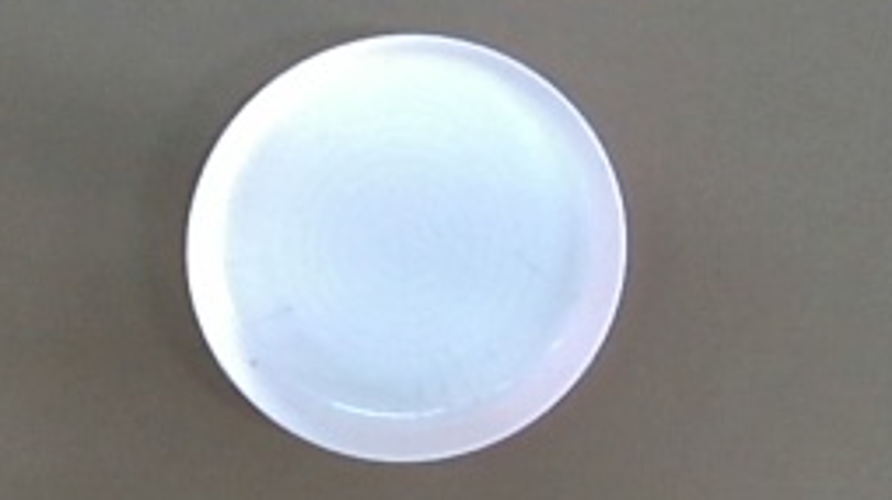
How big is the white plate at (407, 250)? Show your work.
Physical span ≈ 18.4 cm
Edge pixels: (190, 248), (624, 248)
Span in pixels = 624 - 190 = 434 px
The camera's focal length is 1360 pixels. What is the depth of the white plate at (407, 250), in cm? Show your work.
Depth = focal length * physical span / span in pixels = 1360 * 18.4 / 434 = 57.7 cm
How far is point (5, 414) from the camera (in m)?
0.603
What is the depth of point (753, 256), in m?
0.594
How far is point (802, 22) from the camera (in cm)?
57.5
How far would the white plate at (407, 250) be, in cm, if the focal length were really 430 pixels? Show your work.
Depth = focal length * physical span / span in pixels = 430 * 18.4 / 434 = 18.2 cm
